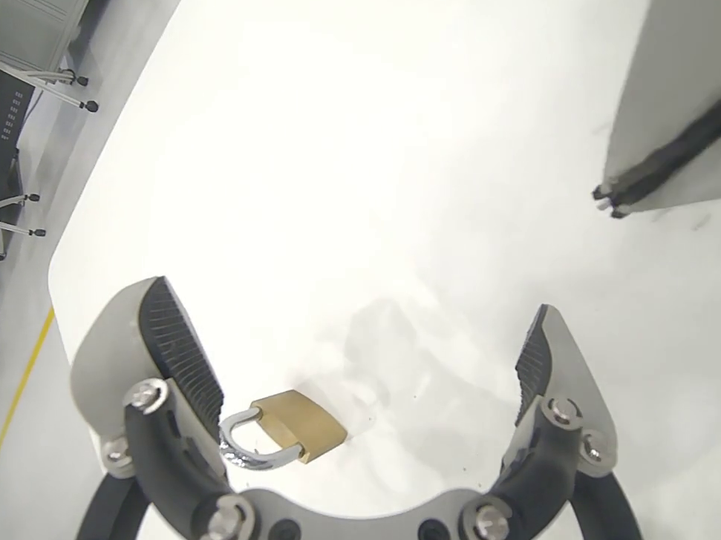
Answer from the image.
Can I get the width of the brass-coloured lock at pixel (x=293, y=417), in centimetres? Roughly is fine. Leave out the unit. 3
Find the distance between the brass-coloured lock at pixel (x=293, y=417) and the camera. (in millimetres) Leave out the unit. 187
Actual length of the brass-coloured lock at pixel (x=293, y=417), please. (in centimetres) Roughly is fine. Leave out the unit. 5
